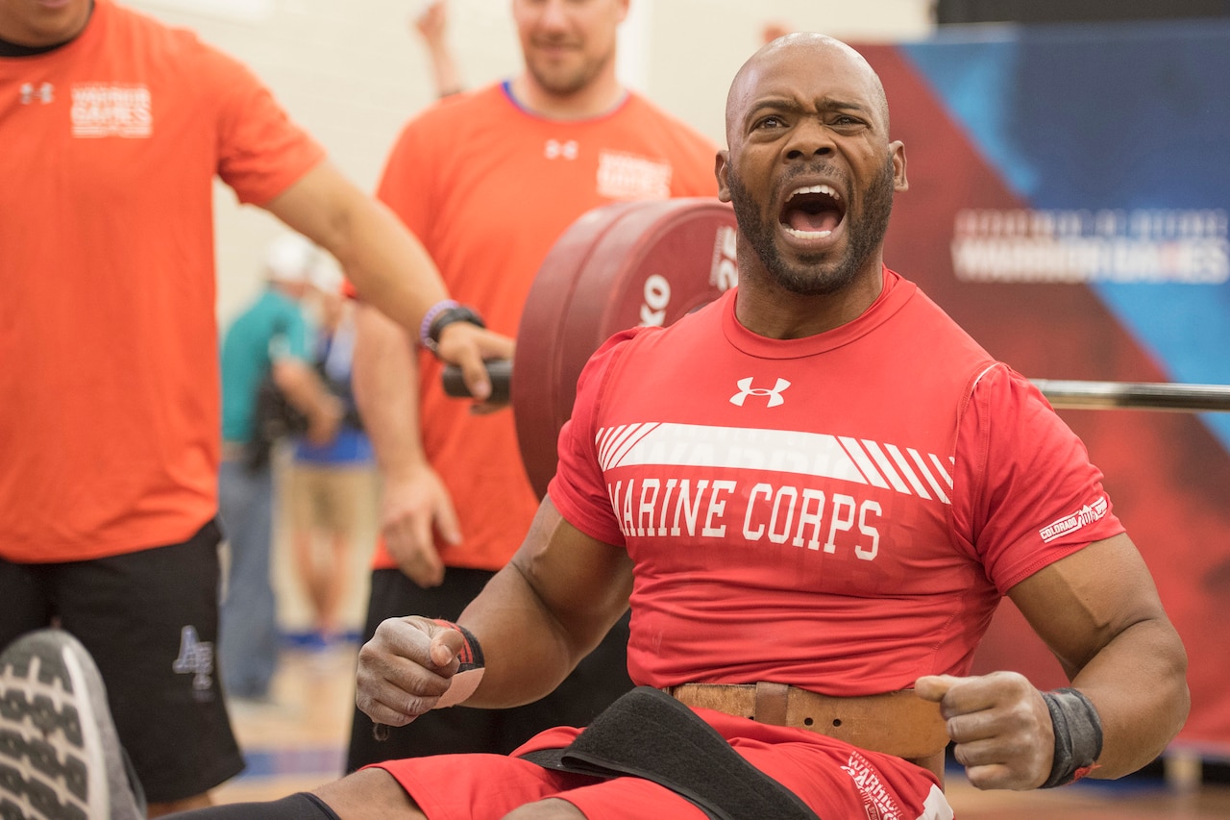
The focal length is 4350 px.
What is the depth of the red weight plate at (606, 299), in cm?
419.2
